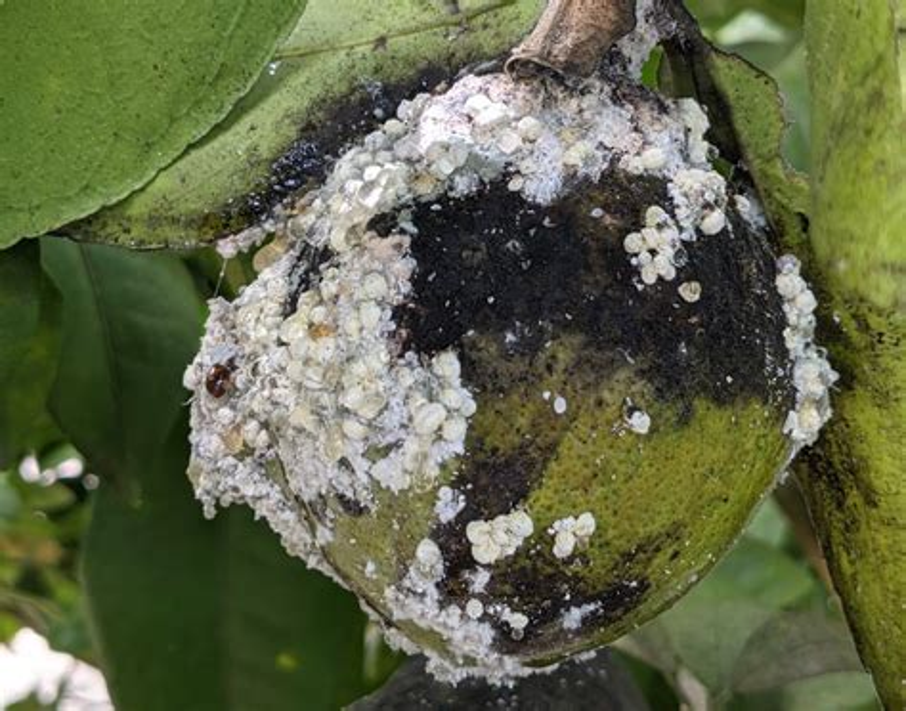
Operator: What is the depth value of the bumpy white cluster seen at (803, 356) (cm)?
Robot: 20.0 centimeters
Operator: How much length does the bumpy white cluster seen at (803, 356) have (cm)?
Robot: 1.6 centimeters
Operator: For the green fruit seen at (515, 373), is its width over 7.7 centimeters? Yes or no?
Robot: No
Operator: How much distance separates the camera from the green fruit seen at (515, 373) (cm)?
Robot: 18.8 centimeters
